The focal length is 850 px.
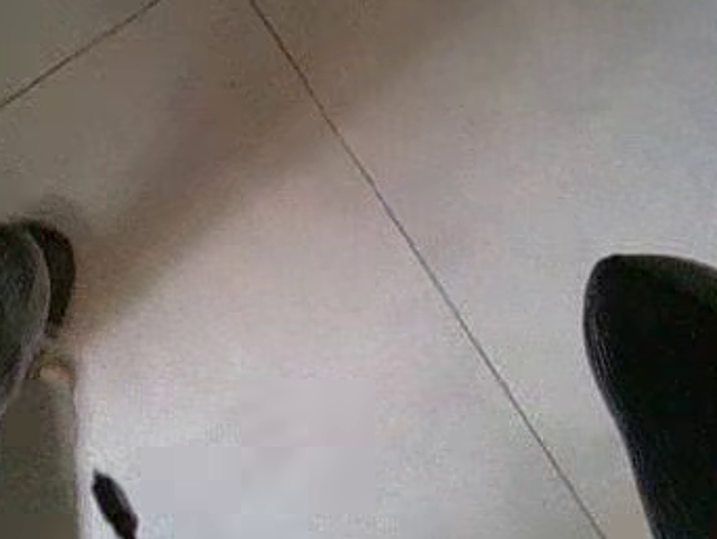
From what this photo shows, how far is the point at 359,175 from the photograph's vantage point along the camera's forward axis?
2.109ft

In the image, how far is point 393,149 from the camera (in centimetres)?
64.6

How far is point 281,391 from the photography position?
25.96 inches

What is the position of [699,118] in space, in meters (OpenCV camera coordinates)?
(0.263, -0.119, 0.695)

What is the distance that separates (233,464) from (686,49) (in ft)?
1.560

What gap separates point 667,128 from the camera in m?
0.691

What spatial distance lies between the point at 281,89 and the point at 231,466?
291 millimetres

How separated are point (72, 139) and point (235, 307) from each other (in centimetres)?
17.5

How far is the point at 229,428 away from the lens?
65.7 centimetres

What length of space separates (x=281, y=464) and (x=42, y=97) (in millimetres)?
332

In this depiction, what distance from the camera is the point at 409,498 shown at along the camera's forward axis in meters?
0.693

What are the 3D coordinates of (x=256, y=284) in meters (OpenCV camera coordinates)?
(-0.077, 0.011, 0.642)

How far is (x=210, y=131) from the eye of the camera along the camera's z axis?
617 mm

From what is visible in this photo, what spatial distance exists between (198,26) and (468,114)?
215 mm

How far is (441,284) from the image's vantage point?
2.201 ft

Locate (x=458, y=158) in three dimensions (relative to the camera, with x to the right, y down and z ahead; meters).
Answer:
(0.074, -0.085, 0.657)

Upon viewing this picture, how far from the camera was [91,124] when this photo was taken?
0.599 m

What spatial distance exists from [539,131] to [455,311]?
0.500 ft
